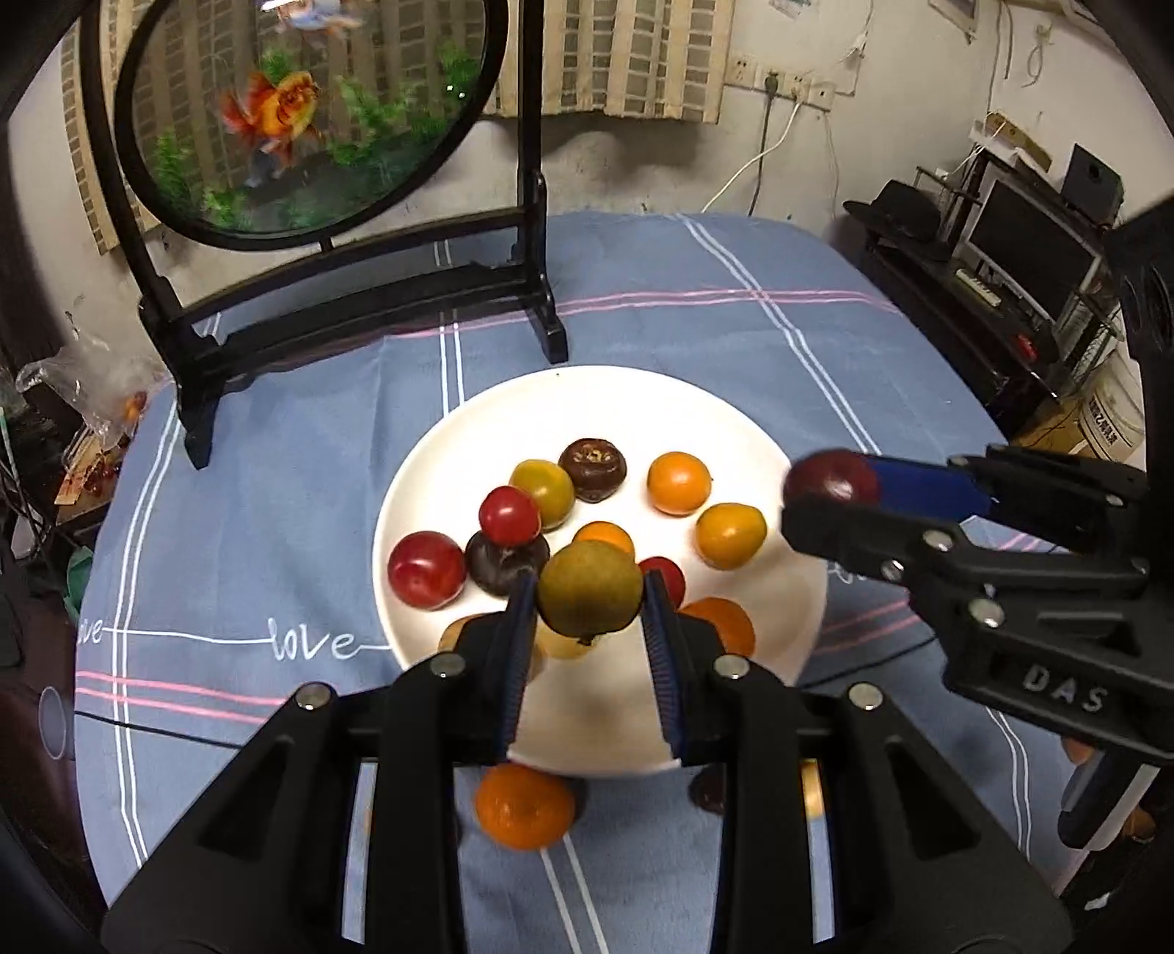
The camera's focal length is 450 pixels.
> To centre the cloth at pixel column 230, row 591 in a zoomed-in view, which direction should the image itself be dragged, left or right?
right
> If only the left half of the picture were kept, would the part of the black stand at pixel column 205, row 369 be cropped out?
no
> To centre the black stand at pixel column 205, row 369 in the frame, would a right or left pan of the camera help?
left
